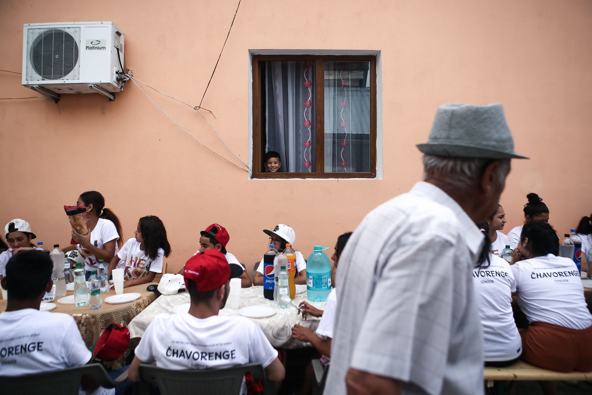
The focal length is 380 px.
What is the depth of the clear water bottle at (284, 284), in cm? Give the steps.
Edges: (283, 265), (283, 308)
Physical size ≈ 34.9 cm
Size in pixels = 308 − 265 = 43 px
Depth = focal length × physical size / size in pixels = 380 × 34.9 / 43 = 308.4 cm
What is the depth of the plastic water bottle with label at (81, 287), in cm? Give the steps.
Edges: (78, 262), (82, 306)
Physical size ≈ 35.8 cm
Size in pixels = √((82 − 78)² + (306 − 262)²) = 44 px
Depth = focal length × physical size / size in pixels = 380 × 35.8 / 44 = 309.2 cm
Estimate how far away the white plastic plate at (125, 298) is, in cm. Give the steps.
Edges: (104, 301), (141, 295)
Physical size ≈ 31.4 cm
Size in pixels = √((141 − 104)² + (301 − 295)²) = 37 px
Depth = focal length × physical size / size in pixels = 380 × 31.4 / 37 = 322.5 cm
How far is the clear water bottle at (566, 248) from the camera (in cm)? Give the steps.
Edges: (568, 233), (565, 257)
Physical size ≈ 26.5 cm
Size in pixels = √((568 − 565)² + (257 − 233)²) = 24 px
Depth = focal length × physical size / size in pixels = 380 × 26.5 / 24 = 419.6 cm
